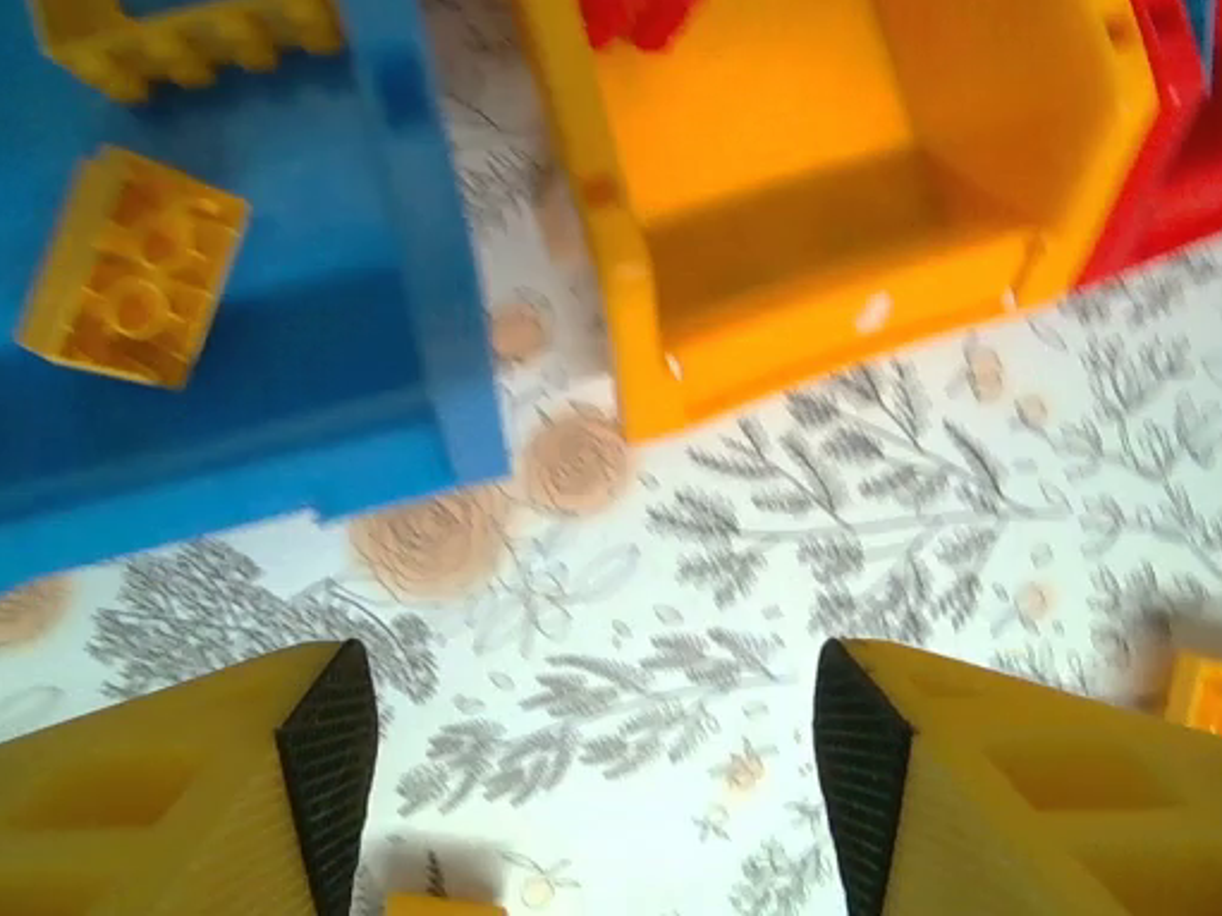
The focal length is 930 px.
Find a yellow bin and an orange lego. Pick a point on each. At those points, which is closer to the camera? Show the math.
Yellow bin: pixel (874, 151), depth ≈ 25.9 cm
Orange lego: pixel (147, 240), depth ≈ 20.9 cm
Compare the depths: 20.9 < 25.9
Closer: orange lego
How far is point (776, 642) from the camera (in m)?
0.26
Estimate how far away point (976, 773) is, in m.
0.06
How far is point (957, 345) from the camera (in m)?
0.27
